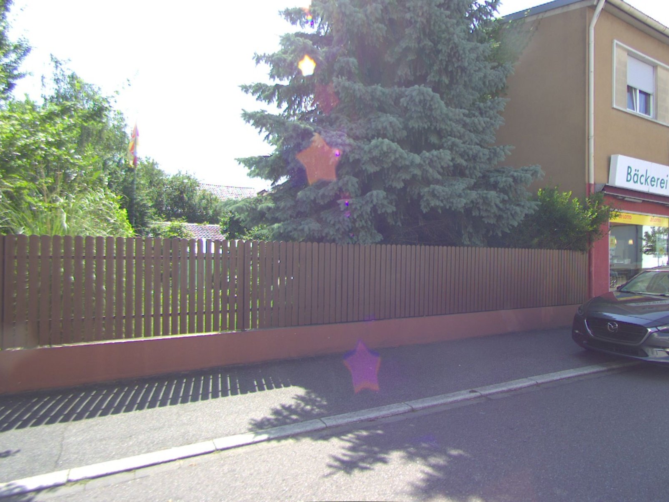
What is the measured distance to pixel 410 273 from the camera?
7152mm

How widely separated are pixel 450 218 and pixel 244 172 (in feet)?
14.4

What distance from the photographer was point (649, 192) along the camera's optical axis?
35.2 feet

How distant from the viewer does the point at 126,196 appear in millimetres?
21765

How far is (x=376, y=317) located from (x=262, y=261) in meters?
2.11

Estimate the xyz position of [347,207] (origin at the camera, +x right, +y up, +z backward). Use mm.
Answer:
(203, 629, -6213)

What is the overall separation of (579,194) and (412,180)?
537 cm

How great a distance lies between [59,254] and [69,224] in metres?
1.32

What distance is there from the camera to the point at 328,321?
638 centimetres

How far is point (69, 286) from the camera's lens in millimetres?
4886

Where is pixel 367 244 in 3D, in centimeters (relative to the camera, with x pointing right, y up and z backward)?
(55, 9, -673)

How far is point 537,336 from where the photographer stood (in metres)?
7.60

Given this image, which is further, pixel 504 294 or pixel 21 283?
pixel 504 294

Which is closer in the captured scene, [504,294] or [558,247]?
[504,294]

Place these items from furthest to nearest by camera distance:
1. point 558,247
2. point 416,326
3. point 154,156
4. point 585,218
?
point 154,156
point 558,247
point 585,218
point 416,326

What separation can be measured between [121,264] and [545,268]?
810 centimetres

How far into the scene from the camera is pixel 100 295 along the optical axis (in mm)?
5808

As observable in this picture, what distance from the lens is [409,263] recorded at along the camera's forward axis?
7156 mm

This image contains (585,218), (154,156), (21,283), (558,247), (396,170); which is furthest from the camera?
(154,156)

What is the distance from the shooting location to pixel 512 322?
834 centimetres

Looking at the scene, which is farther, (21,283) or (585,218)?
(585,218)

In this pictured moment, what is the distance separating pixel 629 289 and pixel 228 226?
18.3 metres

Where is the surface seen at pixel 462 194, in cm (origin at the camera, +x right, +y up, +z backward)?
(198, 84, -628)
